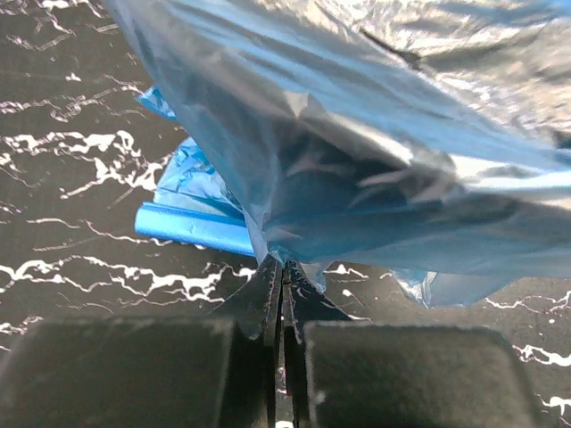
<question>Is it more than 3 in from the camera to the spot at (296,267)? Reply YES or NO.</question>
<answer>YES</answer>
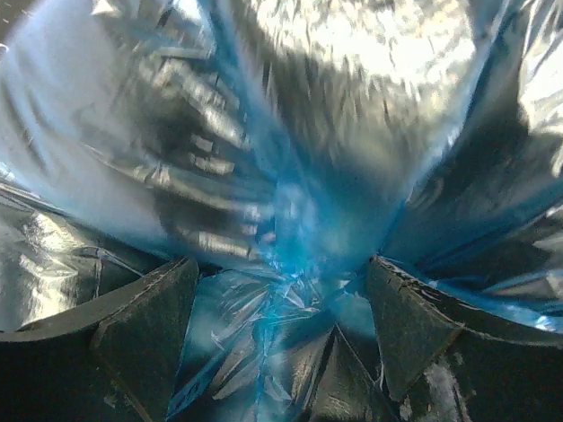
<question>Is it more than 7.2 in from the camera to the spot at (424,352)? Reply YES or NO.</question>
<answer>NO</answer>
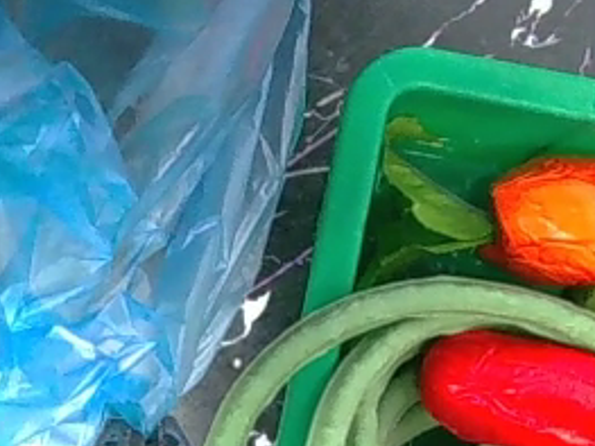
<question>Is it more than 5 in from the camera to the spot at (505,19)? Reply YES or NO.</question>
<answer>YES</answer>
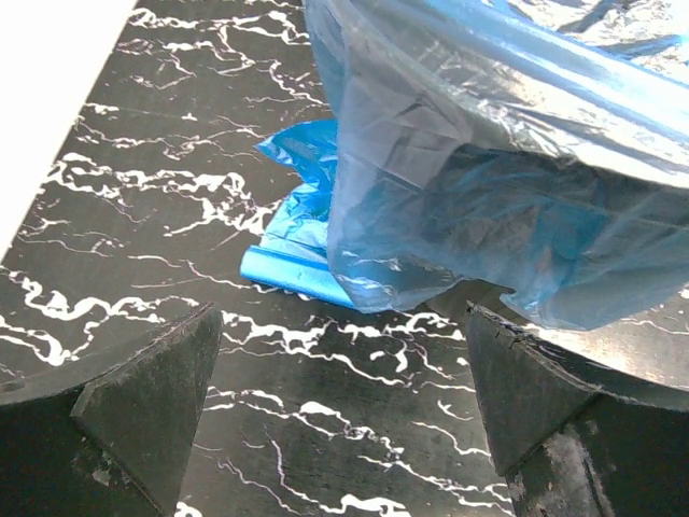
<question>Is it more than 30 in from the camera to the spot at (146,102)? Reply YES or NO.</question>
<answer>NO</answer>
